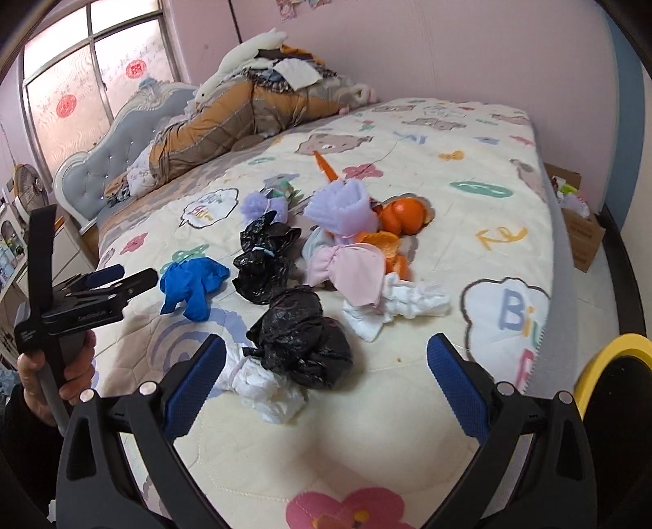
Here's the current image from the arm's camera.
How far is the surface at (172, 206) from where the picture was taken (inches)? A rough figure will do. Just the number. 23
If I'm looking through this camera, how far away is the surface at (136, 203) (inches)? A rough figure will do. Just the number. 36
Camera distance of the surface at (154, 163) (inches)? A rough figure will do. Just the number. 37
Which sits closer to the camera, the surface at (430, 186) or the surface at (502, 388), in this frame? surface at (502, 388)
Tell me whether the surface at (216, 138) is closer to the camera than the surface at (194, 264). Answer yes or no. No.
